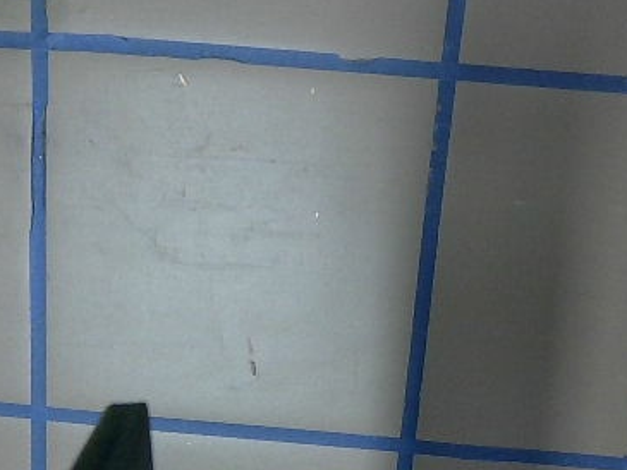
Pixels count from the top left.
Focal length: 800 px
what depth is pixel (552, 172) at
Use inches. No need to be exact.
18 inches.
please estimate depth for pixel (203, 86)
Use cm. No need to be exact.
Maybe 47 centimetres.
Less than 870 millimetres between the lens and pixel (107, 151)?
Yes
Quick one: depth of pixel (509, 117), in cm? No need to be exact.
Depth: 46 centimetres.
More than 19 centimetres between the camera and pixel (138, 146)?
Yes
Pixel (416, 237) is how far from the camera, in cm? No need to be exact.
About 48 centimetres.
